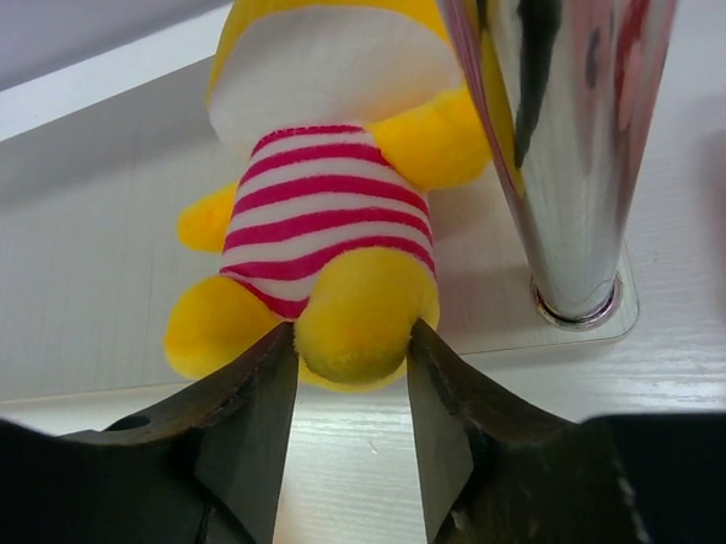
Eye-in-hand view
### How far is the toy at (339, 95) in front of your fingers, counting only the direction they point?
Looks like 63 millimeters.

### How big is the sideways gap from the hand to the toy at (339, 95), and which way?
4 millimeters left to line up with the toy at (339, 95).

